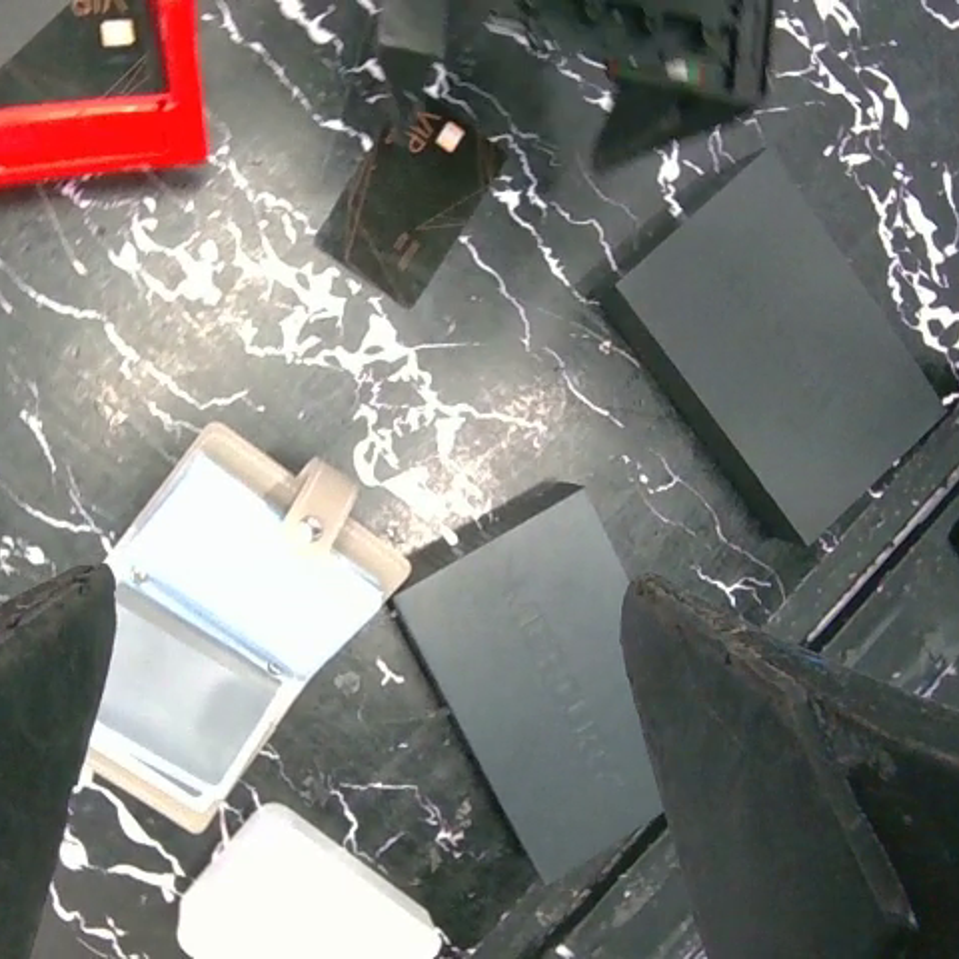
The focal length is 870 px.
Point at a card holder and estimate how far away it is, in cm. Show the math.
Position in the image: (254, 578)
Edge pixels: (119, 547), (302, 686)
Size in pixels = √((302 − 119)² + (686 − 547)²) = 230 px
True size ≈ 9.9 cm
Distance from the camera = focal length × true size ÷ size in pixels = 870 × 9.9 ÷ 230 = 37.4 cm
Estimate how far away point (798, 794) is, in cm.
8.8
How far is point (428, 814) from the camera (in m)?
0.41
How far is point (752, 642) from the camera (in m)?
0.11
